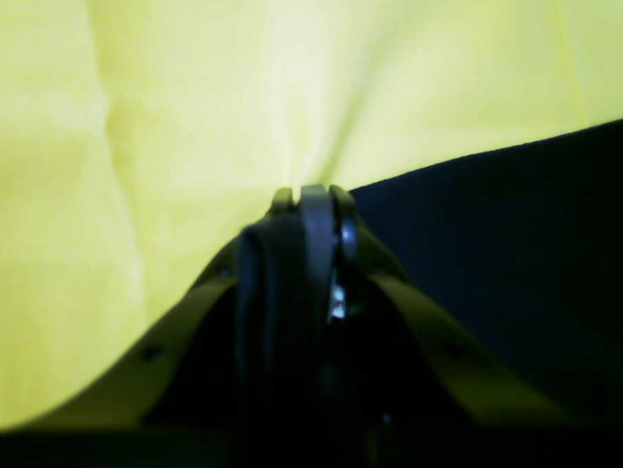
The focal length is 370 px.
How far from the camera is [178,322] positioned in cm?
7.5

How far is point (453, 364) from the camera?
6.5 centimetres

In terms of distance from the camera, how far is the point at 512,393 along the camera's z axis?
59 millimetres

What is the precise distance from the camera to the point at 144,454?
3.9 cm

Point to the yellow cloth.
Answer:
(64,158)

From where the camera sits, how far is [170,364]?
6.3 centimetres

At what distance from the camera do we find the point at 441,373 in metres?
0.06

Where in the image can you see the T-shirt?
(543, 249)
